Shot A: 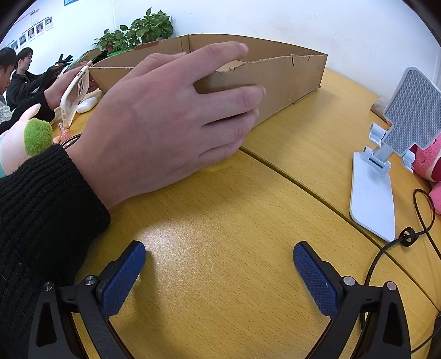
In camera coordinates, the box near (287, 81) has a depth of eighteen centimetres.
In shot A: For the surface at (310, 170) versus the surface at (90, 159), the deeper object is the surface at (310, 170).
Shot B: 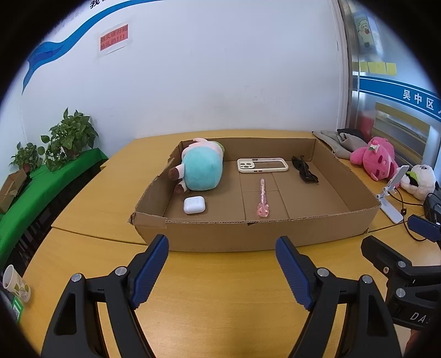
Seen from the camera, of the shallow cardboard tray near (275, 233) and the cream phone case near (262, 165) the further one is the cream phone case.
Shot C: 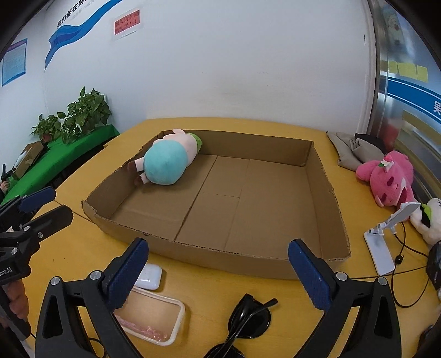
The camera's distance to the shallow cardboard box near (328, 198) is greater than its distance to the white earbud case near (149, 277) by five centimetres.
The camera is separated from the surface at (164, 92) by eighty-three centimetres.
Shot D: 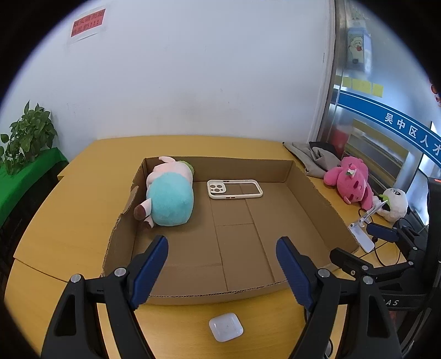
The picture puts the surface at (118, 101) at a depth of sixty-five centimetres.
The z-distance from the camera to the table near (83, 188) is forty centimetres.
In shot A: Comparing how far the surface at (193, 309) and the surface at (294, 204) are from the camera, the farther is the surface at (294, 204).
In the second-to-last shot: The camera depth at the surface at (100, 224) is twenty-five centimetres.
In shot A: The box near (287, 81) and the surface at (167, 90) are sixteen centimetres apart.
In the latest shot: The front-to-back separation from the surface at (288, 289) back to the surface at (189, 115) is fifty-three centimetres.
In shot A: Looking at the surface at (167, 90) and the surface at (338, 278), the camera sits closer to the surface at (338, 278).
